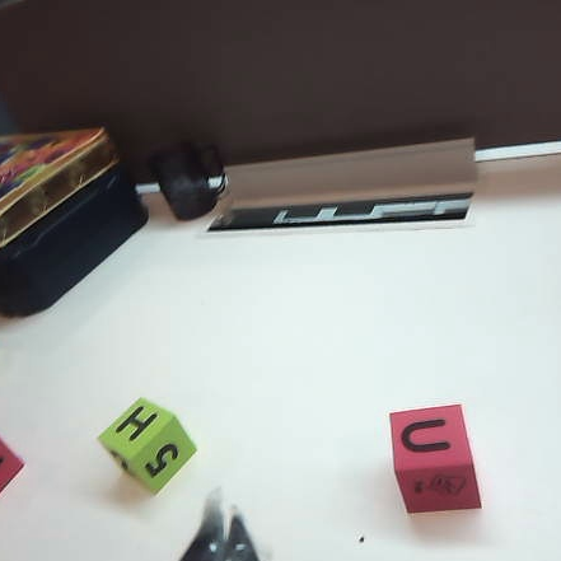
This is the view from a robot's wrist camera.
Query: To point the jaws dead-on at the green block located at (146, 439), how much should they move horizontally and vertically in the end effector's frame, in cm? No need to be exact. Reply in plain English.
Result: The alignment correction needed for the green block located at (146, 439) in the end effector's frame is 11 centimeters left and 26 centimeters down.
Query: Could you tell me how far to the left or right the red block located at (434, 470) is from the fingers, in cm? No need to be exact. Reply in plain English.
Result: To be in line with the red block located at (434, 470), the fingertips should slide 10 centimeters right.
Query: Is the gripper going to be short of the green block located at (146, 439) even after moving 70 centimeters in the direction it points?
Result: no
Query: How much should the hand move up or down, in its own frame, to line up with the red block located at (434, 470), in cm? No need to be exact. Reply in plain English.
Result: The up/down move of the end effector in its own frame that lines it up with the red block located at (434, 470) is 21 centimeters down.
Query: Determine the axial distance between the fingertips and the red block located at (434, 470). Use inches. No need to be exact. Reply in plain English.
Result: The approach depth from the fingertips to the red block located at (434, 470) is about 8 inches.
